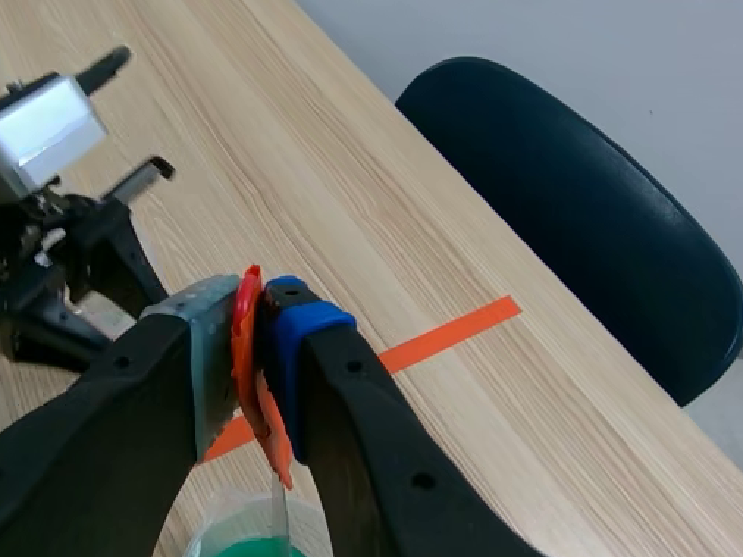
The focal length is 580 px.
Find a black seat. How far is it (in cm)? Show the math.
Position in the image: (576, 199)
Edges: (448, 60), (732, 360)
Size in the image = sqrt((732 - 448)**2 + (360 - 60)**2) = 413 px
Real size ~ 40.9 cm
Distance from the camera = focal length * real size / size in the image = 580 * 40.9 / 413 = 57.4 cm
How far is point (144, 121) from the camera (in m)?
0.581
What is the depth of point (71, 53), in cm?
62.6
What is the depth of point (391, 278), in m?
0.513
